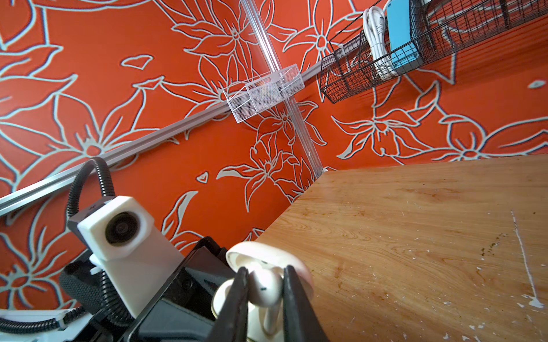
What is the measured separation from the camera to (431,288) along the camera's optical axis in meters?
0.310

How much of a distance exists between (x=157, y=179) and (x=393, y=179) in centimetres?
70.6

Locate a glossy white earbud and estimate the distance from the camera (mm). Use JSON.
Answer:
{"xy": [266, 287], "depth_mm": 83}

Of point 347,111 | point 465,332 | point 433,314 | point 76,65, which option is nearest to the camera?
point 465,332

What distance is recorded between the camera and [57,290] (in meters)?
0.426

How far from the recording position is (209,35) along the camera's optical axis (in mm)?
676

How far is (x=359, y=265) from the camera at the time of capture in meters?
0.400

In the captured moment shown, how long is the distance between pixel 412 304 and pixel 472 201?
0.256m

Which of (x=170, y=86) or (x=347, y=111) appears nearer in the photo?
(x=170, y=86)

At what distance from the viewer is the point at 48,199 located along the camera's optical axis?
42.3cm

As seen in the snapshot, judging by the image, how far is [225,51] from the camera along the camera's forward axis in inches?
28.02

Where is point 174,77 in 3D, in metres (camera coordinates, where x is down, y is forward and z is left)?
(-0.282, 0.599, 0.319)

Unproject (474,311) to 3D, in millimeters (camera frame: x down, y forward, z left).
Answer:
(170, 266, -258)

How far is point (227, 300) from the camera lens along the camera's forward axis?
0.236 feet

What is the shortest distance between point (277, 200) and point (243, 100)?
0.391 meters

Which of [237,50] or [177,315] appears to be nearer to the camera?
[177,315]

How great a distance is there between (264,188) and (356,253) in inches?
16.56

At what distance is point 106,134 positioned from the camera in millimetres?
492
